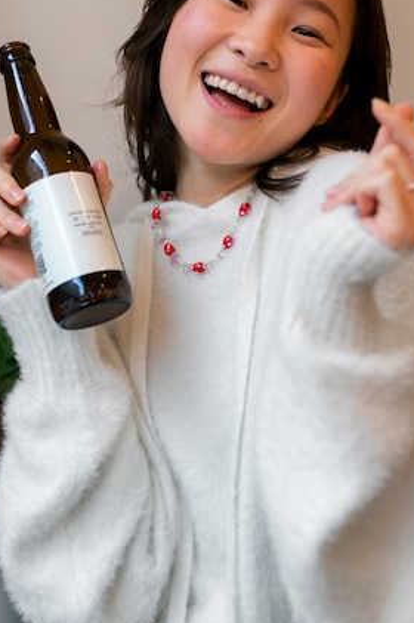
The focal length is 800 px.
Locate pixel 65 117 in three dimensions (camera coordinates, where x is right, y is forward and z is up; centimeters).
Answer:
(-20, 112, 27)

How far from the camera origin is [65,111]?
112 centimetres

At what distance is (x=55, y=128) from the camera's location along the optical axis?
0.68 meters

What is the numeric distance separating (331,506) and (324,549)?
0.03 m

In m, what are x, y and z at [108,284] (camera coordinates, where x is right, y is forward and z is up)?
(-0.07, 0.57, 0.02)

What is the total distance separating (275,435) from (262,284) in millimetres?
180

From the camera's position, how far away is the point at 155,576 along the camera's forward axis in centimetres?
66

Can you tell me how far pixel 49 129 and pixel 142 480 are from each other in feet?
0.99

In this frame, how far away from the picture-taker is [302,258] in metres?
0.49

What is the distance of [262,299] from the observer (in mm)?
666

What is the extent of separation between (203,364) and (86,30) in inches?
24.2

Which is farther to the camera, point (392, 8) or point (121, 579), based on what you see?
point (392, 8)

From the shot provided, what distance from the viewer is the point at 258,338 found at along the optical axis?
25.8 inches

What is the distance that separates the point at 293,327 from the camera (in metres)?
0.50

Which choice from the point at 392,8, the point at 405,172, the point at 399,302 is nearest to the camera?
the point at 405,172

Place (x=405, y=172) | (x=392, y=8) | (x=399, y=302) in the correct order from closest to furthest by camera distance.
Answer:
1. (x=405, y=172)
2. (x=399, y=302)
3. (x=392, y=8)

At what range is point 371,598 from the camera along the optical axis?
0.54 meters

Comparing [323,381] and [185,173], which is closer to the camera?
[323,381]

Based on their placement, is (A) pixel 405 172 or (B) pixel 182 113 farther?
(B) pixel 182 113

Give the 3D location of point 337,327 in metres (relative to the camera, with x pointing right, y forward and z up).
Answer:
(0.08, 0.48, -0.01)

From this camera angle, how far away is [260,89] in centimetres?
67

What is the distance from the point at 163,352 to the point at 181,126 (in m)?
0.20

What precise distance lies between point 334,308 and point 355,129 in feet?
1.18
